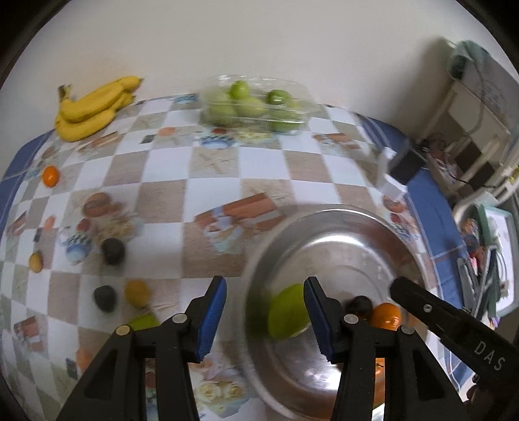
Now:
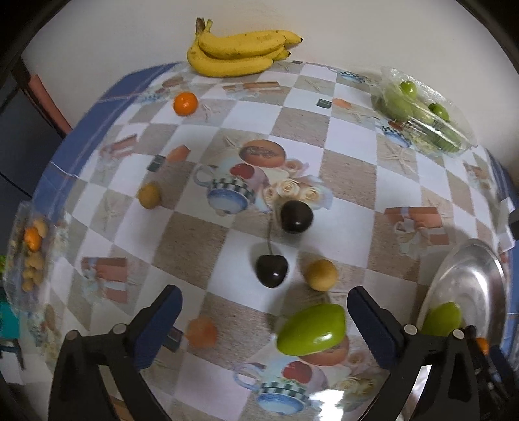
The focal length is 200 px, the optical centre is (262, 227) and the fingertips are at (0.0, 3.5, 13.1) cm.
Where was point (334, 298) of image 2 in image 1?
[158, 311]
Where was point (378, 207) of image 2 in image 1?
[187, 218]
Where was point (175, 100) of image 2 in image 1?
[43, 176]
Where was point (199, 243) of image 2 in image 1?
[67, 290]
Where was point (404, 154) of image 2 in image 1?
[222, 156]
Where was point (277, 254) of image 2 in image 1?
[104, 285]
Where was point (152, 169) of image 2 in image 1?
[36, 240]
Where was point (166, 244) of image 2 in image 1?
[51, 297]
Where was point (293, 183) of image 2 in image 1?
[114, 223]
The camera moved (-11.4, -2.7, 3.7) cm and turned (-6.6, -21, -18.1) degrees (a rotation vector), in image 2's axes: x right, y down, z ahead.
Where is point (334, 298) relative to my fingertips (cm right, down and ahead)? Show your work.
Same point in image 1: (158, 311)
Lens distortion: too large to triangulate
Depth by eye ≈ 15.7 cm
Right of the camera ≈ 6.2 cm
Down from the camera ≈ 6.1 cm
From the fingertips = (right, down, depth) − fingertips = (6.2, 6.1, 15.7) − (0.0, 3.5, 13.1) = (6.2, 2.6, 2.6) cm
Between the fingers? no
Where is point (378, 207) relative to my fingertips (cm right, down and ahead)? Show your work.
Same point in image 1: (187, 218)
Lens distortion: too large to triangulate
Depth by eye ≈ 18.1 cm
Right of the camera ≈ 11.9 cm
Down from the camera ≈ -2.1 cm
From the fingertips = (right, down, depth) − fingertips = (11.9, -2.1, 18.1) − (0.0, 3.5, 13.1) = (11.9, -5.6, 5.0) cm
Between the fingers? no
